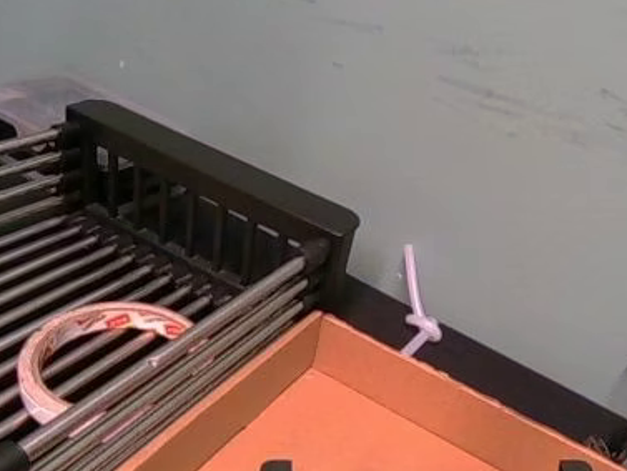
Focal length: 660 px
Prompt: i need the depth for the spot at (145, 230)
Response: approx. 45.9 cm

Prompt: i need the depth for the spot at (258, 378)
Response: approx. 33.9 cm

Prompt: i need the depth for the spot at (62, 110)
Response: approx. 53.2 cm

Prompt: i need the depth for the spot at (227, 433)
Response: approx. 33.2 cm

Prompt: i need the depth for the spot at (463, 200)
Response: approx. 42.2 cm

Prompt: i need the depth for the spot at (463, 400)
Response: approx. 34.2 cm

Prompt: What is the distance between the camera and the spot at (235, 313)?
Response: approx. 31.0 cm

